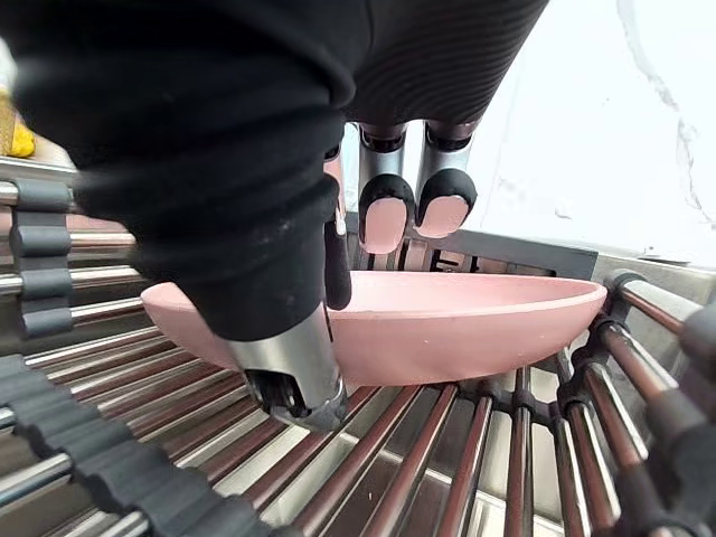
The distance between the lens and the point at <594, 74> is 13.5 in.
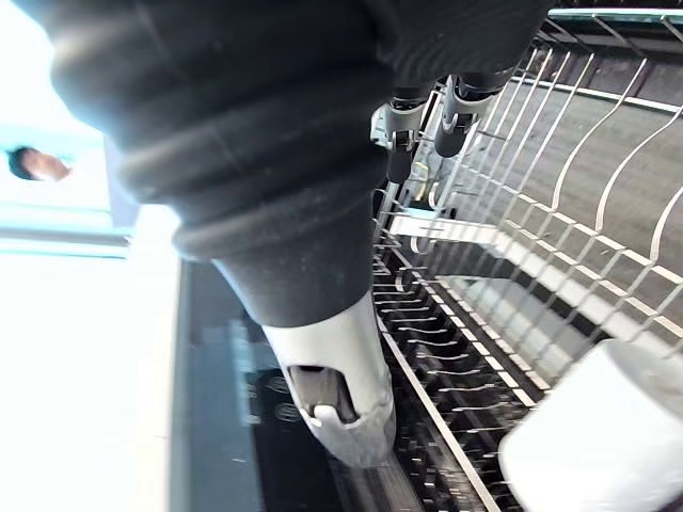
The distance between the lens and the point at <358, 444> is 3.4 in.
